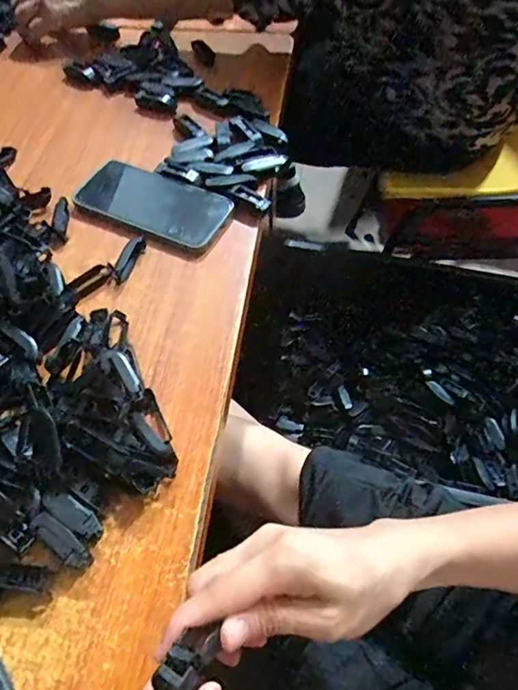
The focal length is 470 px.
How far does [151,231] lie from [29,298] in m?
0.141

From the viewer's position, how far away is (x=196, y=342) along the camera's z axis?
42.0cm

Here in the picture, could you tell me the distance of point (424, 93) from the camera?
0.687 meters

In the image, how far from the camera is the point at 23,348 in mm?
392

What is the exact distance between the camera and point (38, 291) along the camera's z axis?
0.408 metres

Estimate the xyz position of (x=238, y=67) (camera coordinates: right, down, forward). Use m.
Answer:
(-0.031, -0.431, 0.734)

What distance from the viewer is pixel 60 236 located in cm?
48.5

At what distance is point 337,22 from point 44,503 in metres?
0.767

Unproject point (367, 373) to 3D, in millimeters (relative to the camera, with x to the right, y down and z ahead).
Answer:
(191, 50, 836)

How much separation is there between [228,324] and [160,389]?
0.085 metres

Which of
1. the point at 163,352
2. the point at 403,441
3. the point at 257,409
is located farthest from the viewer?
the point at 257,409

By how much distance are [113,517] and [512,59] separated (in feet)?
2.551

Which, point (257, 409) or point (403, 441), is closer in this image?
point (403, 441)

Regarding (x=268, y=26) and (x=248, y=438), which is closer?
(x=248, y=438)

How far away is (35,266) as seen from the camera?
0.448 metres

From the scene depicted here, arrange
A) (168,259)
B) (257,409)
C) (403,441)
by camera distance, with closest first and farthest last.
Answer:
(168,259) < (403,441) < (257,409)

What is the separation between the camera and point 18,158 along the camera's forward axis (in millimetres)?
566

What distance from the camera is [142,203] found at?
1.685ft

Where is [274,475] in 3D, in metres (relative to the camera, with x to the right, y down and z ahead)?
(0.015, 0.129, 0.471)

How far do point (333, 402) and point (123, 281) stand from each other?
0.483 metres

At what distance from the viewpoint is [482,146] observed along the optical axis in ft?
2.525

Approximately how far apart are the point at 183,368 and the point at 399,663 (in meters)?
0.311

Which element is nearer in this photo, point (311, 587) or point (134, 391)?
point (311, 587)
